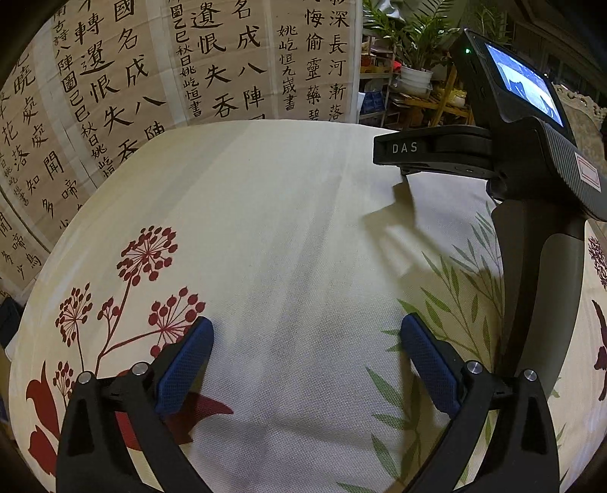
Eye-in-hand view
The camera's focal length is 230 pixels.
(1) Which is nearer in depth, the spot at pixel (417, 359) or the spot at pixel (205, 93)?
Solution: The spot at pixel (417, 359).
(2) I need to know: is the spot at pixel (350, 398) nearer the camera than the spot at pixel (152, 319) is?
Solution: Yes.
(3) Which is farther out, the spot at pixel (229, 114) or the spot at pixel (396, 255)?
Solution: The spot at pixel (229, 114).
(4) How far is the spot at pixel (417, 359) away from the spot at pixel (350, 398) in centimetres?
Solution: 3.6cm.
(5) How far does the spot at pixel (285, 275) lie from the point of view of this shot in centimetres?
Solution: 13.2cm.
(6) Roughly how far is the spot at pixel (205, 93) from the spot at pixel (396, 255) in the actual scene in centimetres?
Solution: 65.8cm.
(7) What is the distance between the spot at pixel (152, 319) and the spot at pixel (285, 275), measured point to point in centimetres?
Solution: 8.8cm.
